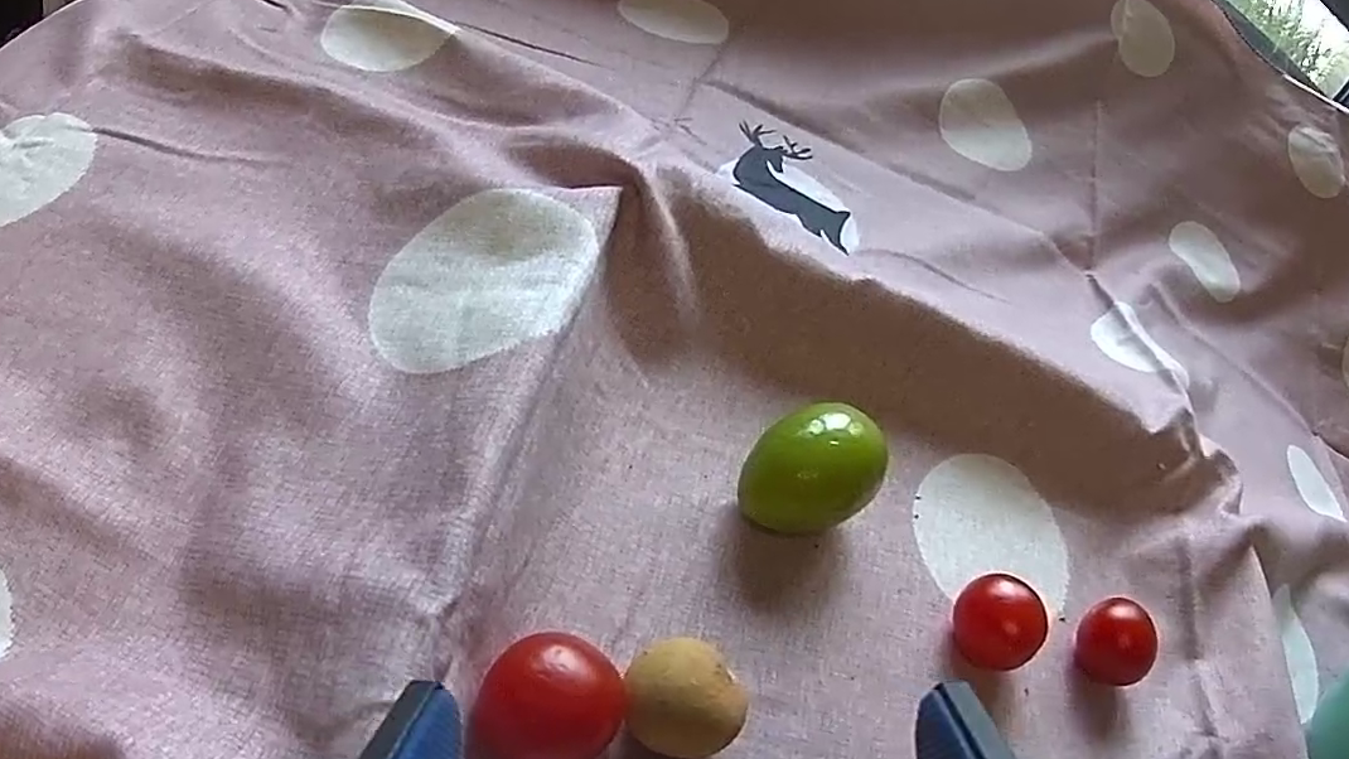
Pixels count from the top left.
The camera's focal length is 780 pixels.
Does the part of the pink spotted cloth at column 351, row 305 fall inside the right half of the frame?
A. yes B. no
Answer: B
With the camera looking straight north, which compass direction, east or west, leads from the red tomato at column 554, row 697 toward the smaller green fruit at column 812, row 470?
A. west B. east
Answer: B
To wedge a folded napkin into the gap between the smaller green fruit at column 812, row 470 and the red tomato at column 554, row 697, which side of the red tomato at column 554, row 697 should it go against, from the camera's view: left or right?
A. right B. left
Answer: A
